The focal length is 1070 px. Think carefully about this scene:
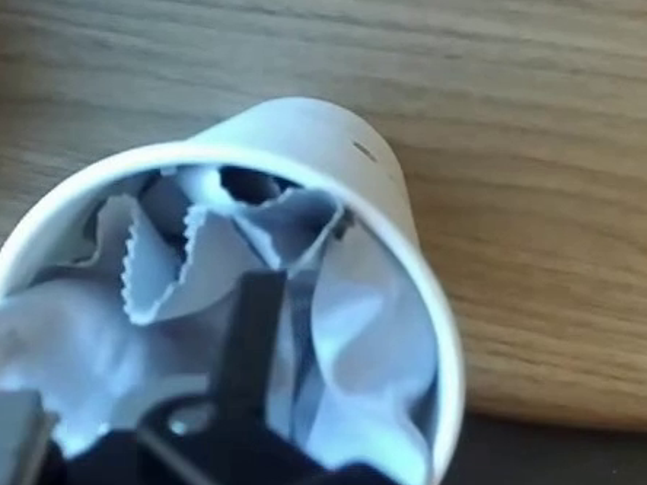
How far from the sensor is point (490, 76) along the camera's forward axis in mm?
279

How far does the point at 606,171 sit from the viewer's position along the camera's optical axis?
0.281 m

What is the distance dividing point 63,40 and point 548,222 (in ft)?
0.465

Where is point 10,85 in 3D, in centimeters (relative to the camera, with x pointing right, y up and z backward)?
(-8.6, 4.4, -30.1)

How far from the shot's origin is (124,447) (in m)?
0.120

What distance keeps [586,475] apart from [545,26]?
0.125 meters

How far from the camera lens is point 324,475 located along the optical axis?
0.327ft

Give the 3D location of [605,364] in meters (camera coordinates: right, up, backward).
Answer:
(0.080, -0.035, -0.299)

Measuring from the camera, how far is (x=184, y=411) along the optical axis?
0.384ft

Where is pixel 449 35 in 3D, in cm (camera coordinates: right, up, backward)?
(3.3, 5.5, -27.7)

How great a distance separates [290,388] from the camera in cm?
13.6

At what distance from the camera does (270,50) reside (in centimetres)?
28.6

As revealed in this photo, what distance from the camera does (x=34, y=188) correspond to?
12.22 inches

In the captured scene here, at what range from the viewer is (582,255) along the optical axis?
29.0 cm
